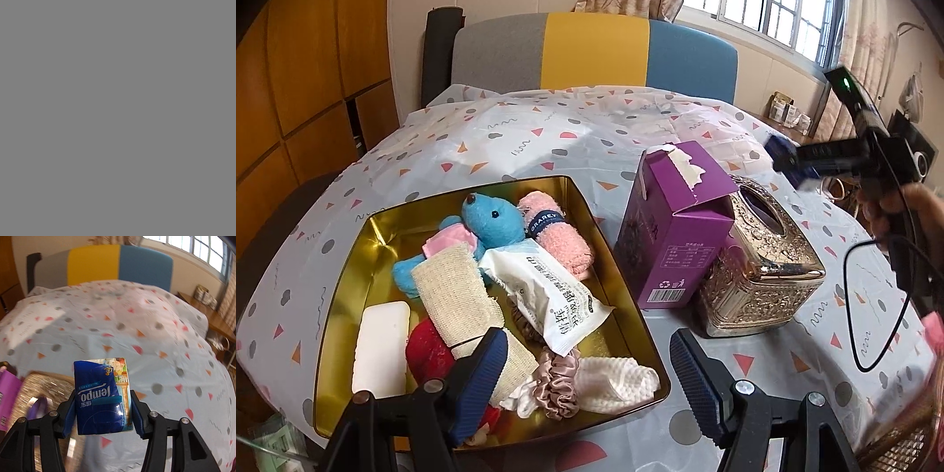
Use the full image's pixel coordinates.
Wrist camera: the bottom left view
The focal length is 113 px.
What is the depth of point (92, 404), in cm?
9.3
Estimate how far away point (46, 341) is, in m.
0.356
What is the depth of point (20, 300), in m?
0.676
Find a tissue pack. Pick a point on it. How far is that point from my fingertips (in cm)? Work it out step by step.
Where the fingertips would meet: at (104, 392), depth: about 12.9 cm
Tissue pack: at (103, 397), depth: about 9.5 cm
Ahead = object depth - fingertip depth = 9.5 - 12.9 = -3.4 cm
Right of the fingertips: about -0.1 cm
Down from the fingertips: about -0.6 cm
Total distance = sqrt(ahead^2 + right^2 + down^2) = sqrt((-3.4)^2 + (-0.1)^2 + (-0.6)^2) = 3.5 cm
